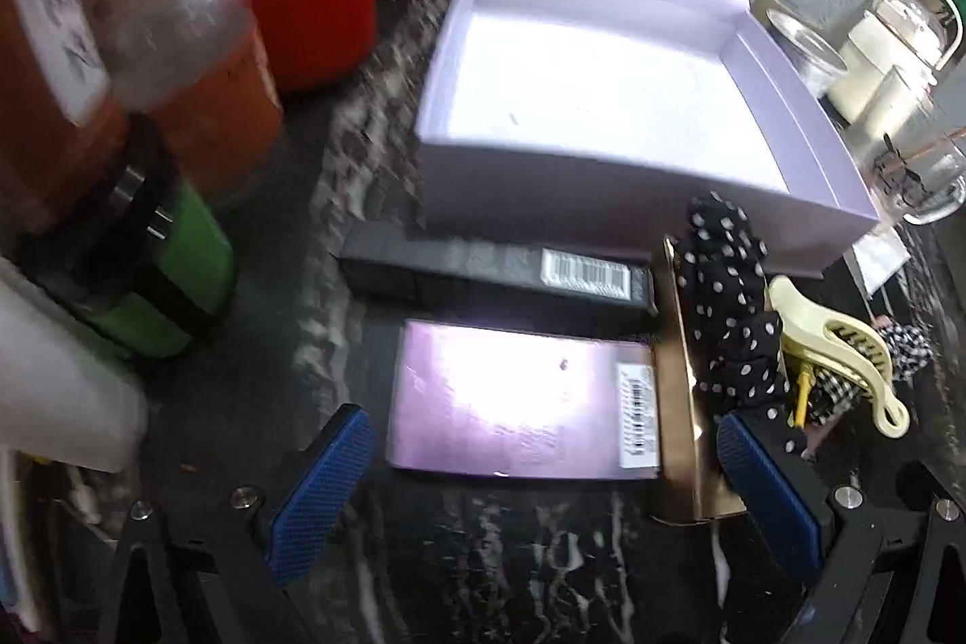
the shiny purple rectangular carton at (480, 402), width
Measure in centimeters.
4.9 cm
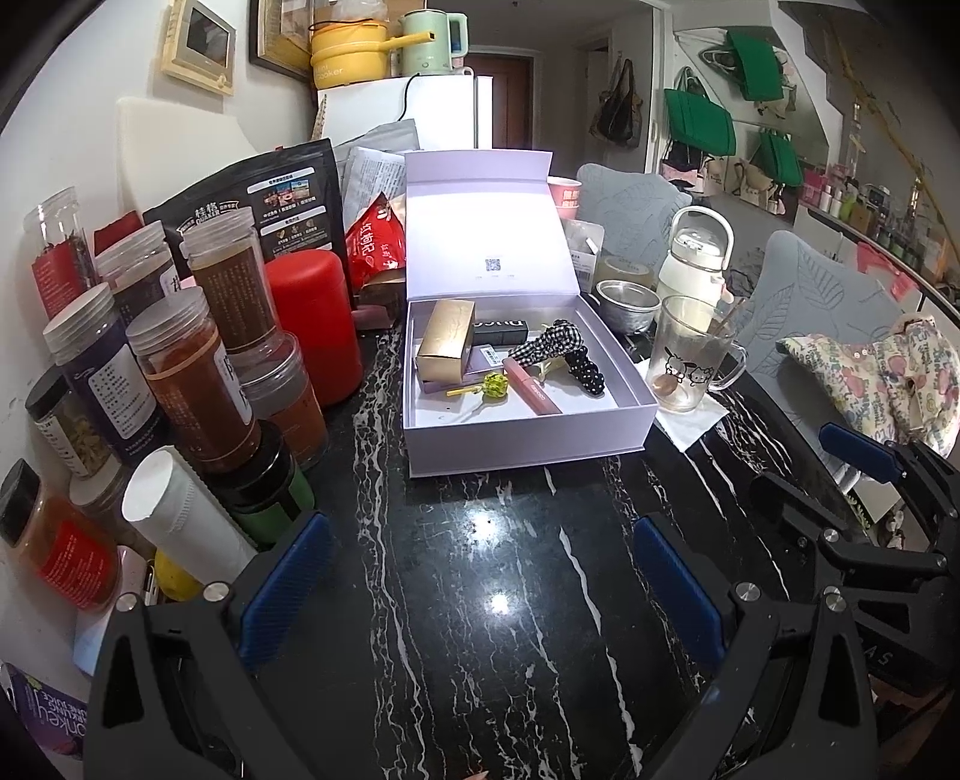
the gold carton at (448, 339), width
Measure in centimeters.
5.0 cm
